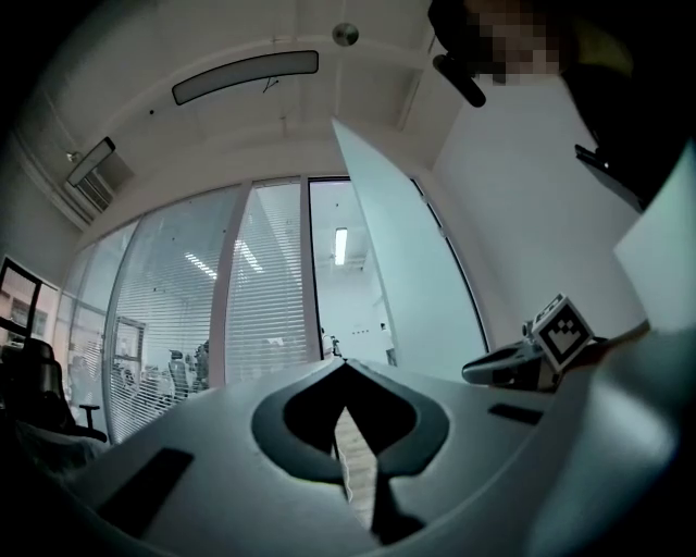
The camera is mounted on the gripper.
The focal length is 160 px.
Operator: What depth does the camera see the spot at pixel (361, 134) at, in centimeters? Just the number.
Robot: 156
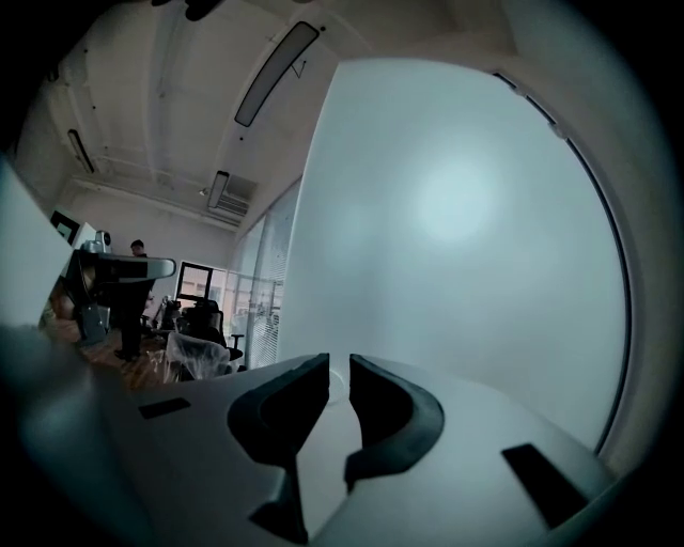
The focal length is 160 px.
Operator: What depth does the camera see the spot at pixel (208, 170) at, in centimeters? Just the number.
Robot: 249
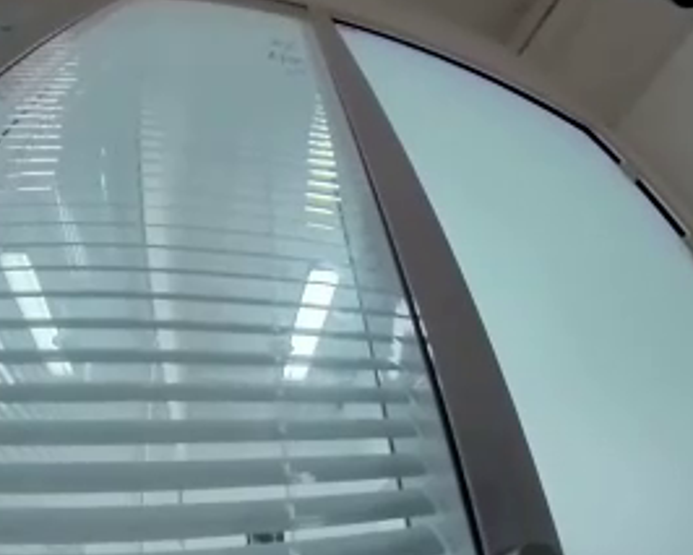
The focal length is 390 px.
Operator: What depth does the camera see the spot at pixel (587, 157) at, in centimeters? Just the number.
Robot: 98
